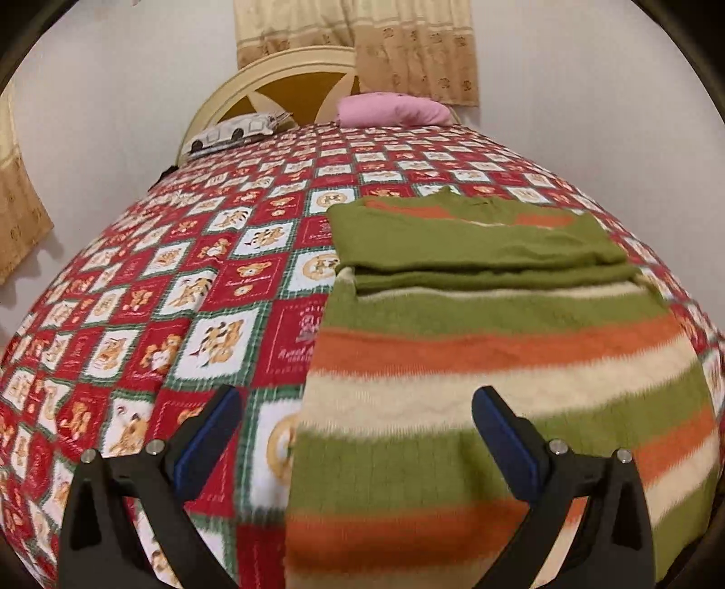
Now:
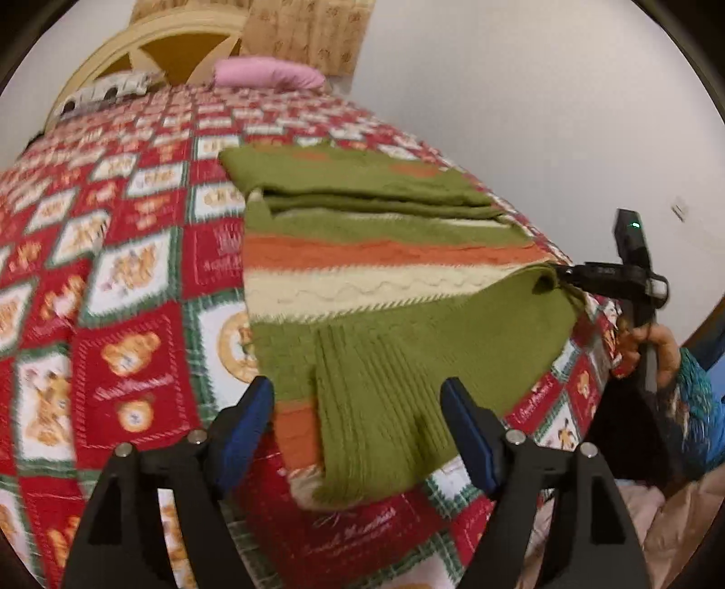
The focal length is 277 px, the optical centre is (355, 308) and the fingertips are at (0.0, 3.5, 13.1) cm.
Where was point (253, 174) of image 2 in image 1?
[349, 246]
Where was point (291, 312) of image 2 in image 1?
[340, 427]
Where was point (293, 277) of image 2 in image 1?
[357, 383]
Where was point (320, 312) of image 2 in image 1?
[373, 430]
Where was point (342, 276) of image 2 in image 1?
[413, 385]
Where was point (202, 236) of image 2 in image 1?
[287, 315]
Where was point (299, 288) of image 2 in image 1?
[359, 399]
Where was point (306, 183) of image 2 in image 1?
[404, 257]
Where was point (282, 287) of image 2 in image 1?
[341, 395]
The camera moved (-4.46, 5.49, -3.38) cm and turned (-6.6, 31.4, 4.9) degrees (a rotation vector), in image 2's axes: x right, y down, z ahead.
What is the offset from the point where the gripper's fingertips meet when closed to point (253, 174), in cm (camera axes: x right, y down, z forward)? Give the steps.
In image 1: (349, 246)
Lens distortion: too large to triangulate
Depth ≈ 26.6 cm
Right of the camera ≈ -11.2 cm
Down from the camera ≈ -14.8 cm
Offset = (right, down, depth) - fingertips = (-11.2, -14.8, 26.6) - (0.0, 3.5, 13.1) = (-11.2, -18.3, 13.5) cm
If I closed now, would that point be between the fingertips? no
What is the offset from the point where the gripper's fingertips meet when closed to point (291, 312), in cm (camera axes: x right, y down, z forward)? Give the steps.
In image 1: (340, 427)
Lens distortion: small
With the camera's turn undone = (340, 427) rotated by (6.6, -31.4, -4.9) degrees = (182, 417)
Parallax in x = 182 - 291 = -109 px
Pixels from centre = 182 - 355 = -173 px
Depth = (focal length * move right - pixels from centre * move ahead) / parallax = (277 * (-4.46) - (-173) * (-3.38)) / (-109) = (-1235.42 - 584.74) / (-109) = -1820.16 / (-109) = 16.7 cm
Right of the camera = (x - centre x) * depth / focal length = (291 - 355) * 16.7 / 277 = -3.9 cm
Down from the camera = (y - centre y) * depth / focal length = (312 - 308) * 16.7 / 277 = 0.2 cm
Offset = (right, down, depth) - fingertips = (-3.9, 0.2, 16.7) - (0.0, 3.5, 13.1) = (-3.9, -3.3, 3.6) cm
If I closed now, would that point be between the fingertips? no
